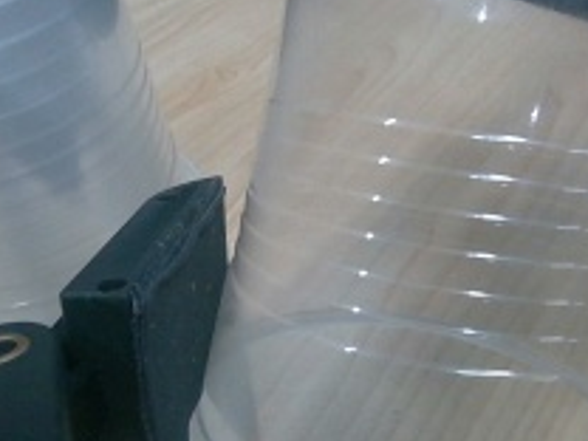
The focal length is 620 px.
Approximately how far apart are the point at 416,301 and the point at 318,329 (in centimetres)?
1.4

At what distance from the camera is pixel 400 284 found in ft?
0.254

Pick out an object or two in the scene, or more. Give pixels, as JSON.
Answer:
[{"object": "clear plastic cup", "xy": [470, 148]}]

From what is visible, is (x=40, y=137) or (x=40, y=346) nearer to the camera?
(x=40, y=346)

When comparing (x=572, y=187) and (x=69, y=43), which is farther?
(x=69, y=43)

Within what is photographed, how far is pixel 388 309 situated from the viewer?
0.255ft

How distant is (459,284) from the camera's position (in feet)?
0.247

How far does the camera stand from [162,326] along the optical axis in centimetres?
7.8

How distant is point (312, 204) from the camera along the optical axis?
8.2 centimetres

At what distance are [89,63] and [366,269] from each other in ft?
0.180

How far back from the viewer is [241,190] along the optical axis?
282 mm

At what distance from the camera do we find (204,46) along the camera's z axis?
1.219ft

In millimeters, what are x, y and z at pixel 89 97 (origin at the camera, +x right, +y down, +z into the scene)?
(-32, -20, 101)

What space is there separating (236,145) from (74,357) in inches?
9.30

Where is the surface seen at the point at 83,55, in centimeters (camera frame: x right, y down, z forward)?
(-3.2, -2.5, 9.7)

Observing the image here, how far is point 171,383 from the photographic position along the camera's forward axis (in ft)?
0.267
